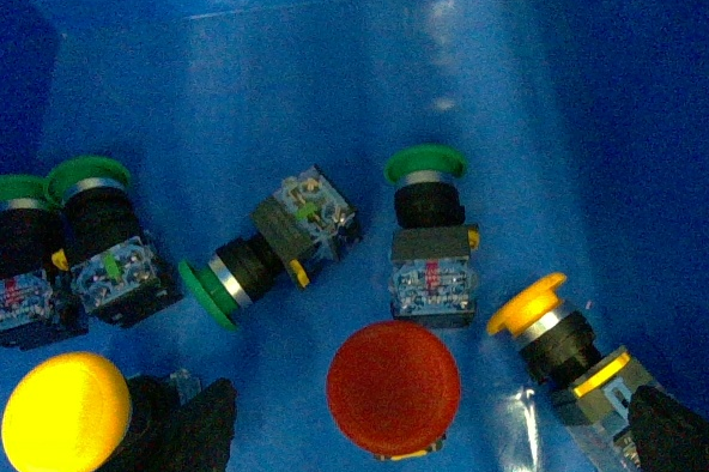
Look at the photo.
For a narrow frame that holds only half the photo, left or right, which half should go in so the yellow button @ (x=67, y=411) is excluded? Right.
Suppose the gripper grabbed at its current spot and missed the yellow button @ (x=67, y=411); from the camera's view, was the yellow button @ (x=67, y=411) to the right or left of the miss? Left.
